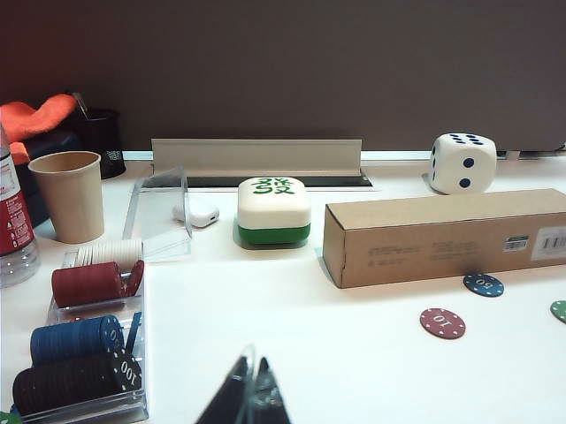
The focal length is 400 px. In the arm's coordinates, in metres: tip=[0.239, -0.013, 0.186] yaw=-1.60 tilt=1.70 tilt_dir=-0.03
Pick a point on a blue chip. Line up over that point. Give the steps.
Blue chip: pixel (484, 284)
Where the gripper would land: below the image
Error right in the image: about 0.202 m
Error up in the image: about 0.284 m
Image right, in the arm's axes = (cos(yaw), sin(yaw)) = (cos(-1.60), sin(-1.60)) = (-0.029, -1.000)
Image up, in the arm's axes = (-sin(yaw), cos(yaw)) = (1.000, -0.029)
Move = error right * image right + error up * image up = 0.202 * (-0.029, -1.000) + 0.284 * (1.000, -0.029) = (0.278, -0.210) m
New position = tip + move = (0.239, -0.013) + (0.278, -0.210) = (0.517, -0.223) m
Length of the move = sqrt(0.278^2 + (-0.210)^2) = 0.348 m
Lined up already (within 0.02 m)? 0.348 >= 0.02, so no
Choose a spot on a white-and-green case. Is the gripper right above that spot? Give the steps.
White-and-green case: pixel (275, 211)
Where the gripper would land: below the image
Error right in the image: about -0.012 m
Error up in the image: about 0.345 m
Image right, in the arm's axes = (cos(yaw), sin(yaw)) = (cos(-1.60), sin(-1.60)) = (-0.029, -1.000)
Image up, in the arm's axes = (-sin(yaw), cos(yaw)) = (1.000, -0.029)
Move = error right * image right + error up * image up = -0.012 * (-0.029, -1.000) + 0.345 * (1.000, -0.029) = (0.345, 0.002) m
New position = tip + move = (0.239, -0.013) + (0.345, 0.002) = (0.584, -0.011) m
Length of the move = sqrt(0.345^2 + 0.002^2) = 0.345 m
Lined up (within 0.02 m)? 0.345 >= 0.02, so no
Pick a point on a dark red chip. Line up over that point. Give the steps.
Dark red chip: pixel (442, 322)
Where the gripper would land: below the image
Error right in the image: about 0.139 m
Error up in the image: about 0.225 m
Image right, in the arm's axes = (cos(yaw), sin(yaw)) = (cos(-1.60), sin(-1.60)) = (-0.029, -1.000)
Image up, in the arm's axes = (-sin(yaw), cos(yaw)) = (1.000, -0.029)
Move = error right * image right + error up * image up = 0.139 * (-0.029, -1.000) + 0.225 * (1.000, -0.029) = (0.221, -0.146) m
New position = tip + move = (0.239, -0.013) + (0.221, -0.146) = (0.460, -0.159) m
Length of the move = sqrt(0.221^2 + (-0.146)^2) = 0.265 m
Lined up already (within 0.02 m)? 0.265 >= 0.02, so no
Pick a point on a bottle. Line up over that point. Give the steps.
Bottle: pixel (15, 230)
Where the gripper would land: below the image
Error right in the image: about -0.259 m
Error up in the image: about 0.279 m
Image right, in the arm's axes = (cos(yaw), sin(yaw)) = (cos(-1.60), sin(-1.60)) = (-0.029, -1.000)
Image up, in the arm's axes = (-sin(yaw), cos(yaw)) = (1.000, -0.029)
Move = error right * image right + error up * image up = -0.259 * (-0.029, -1.000) + 0.279 * (1.000, -0.029) = (0.287, 0.251) m
New position = tip + move = (0.239, -0.013) + (0.287, 0.251) = (0.526, 0.238) m
Length of the move = sqrt(0.287^2 + 0.251^2) = 0.381 m
Lined up already (within 0.02 m)? 0.381 >= 0.02, so no
